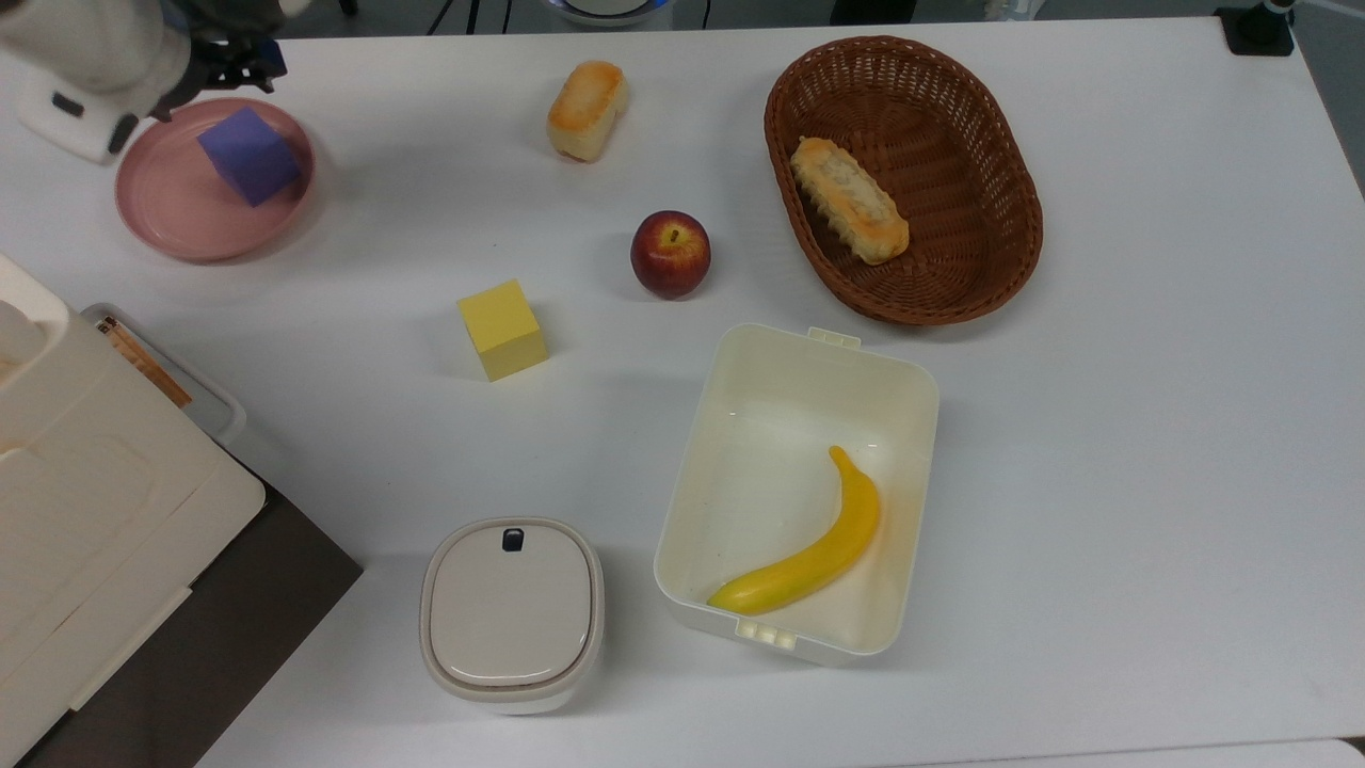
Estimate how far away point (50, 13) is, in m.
0.524
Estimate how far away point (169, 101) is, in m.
0.713
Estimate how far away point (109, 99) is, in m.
0.641
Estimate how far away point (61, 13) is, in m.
0.530
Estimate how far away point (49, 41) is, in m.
0.541
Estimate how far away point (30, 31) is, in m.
0.527
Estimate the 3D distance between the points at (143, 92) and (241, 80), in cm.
14.4
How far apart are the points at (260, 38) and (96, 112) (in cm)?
16.4
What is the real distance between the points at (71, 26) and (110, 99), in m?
0.107
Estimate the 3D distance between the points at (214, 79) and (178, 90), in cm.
6.7
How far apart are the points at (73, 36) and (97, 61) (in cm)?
3.7
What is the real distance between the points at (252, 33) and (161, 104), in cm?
9.2
